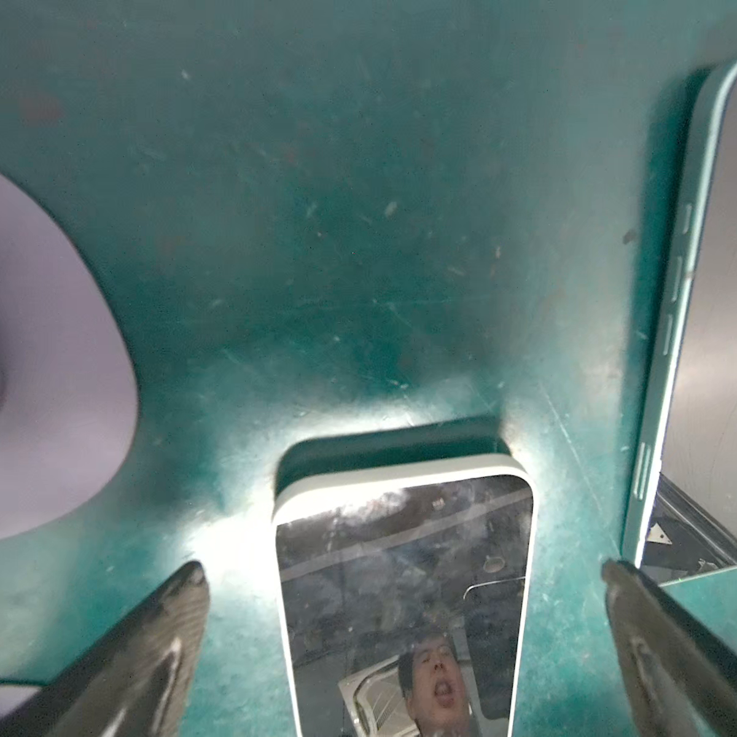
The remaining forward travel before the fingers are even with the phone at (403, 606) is 0.5 inches.
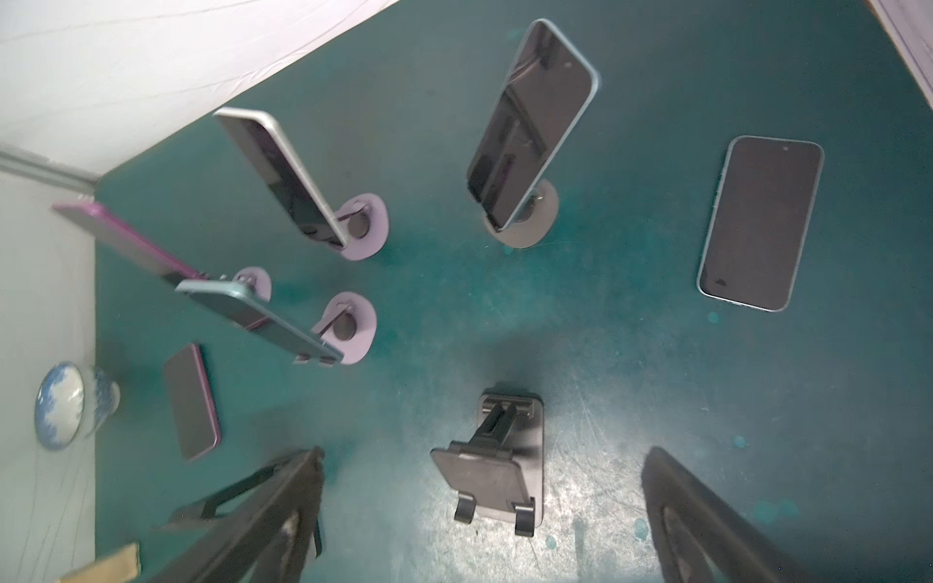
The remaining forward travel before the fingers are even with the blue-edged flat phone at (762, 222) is 9.2 inches.
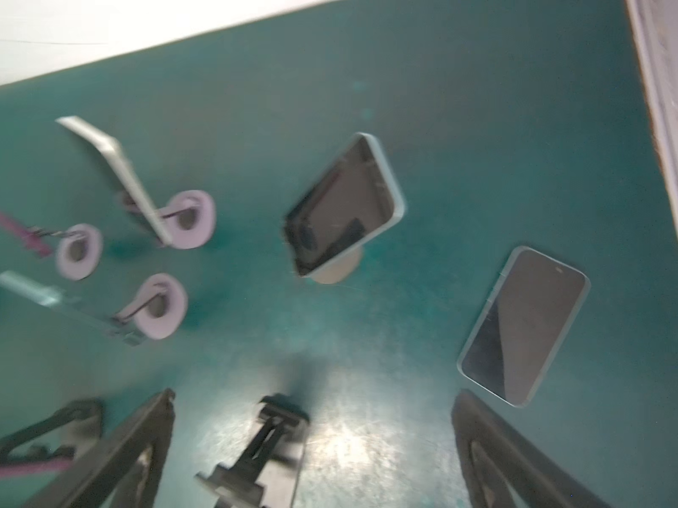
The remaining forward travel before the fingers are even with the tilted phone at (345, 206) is 7.2 inches.
